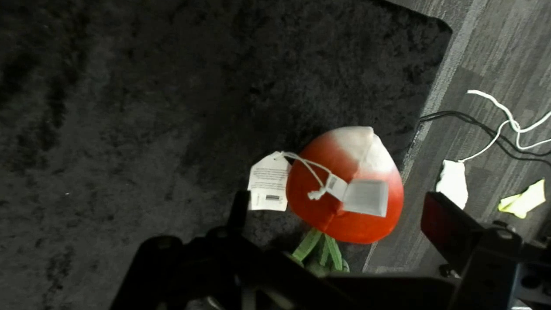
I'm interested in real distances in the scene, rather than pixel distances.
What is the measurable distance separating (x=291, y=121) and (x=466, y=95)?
4.661 feet

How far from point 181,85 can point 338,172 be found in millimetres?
116

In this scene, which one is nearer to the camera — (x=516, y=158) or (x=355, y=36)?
(x=355, y=36)

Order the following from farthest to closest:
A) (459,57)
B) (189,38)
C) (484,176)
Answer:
(484,176)
(459,57)
(189,38)

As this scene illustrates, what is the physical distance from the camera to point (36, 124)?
194mm

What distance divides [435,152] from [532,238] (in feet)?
3.34

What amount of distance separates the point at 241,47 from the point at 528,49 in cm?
166.4

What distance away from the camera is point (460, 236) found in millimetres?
126

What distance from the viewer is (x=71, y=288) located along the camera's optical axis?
239 millimetres

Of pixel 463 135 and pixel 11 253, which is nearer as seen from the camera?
pixel 11 253

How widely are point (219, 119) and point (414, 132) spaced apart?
0.17 metres

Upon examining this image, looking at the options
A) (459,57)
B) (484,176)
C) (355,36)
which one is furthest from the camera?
(484,176)

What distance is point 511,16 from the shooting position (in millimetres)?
1301

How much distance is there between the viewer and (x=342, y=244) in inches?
12.27

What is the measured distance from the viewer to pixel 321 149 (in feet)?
0.70

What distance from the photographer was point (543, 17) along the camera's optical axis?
4.400 ft

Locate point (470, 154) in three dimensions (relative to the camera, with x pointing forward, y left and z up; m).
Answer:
(1.499, -0.916, 0.003)

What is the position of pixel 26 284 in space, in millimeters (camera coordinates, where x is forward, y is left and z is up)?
(227, 176, -92)

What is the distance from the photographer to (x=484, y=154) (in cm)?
152.4

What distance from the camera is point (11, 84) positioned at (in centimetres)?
18.2

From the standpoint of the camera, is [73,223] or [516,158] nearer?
[73,223]

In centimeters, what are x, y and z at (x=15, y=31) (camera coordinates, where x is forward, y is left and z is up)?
(17.4, 14.0, 6.6)

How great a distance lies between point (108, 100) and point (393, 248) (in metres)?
1.58
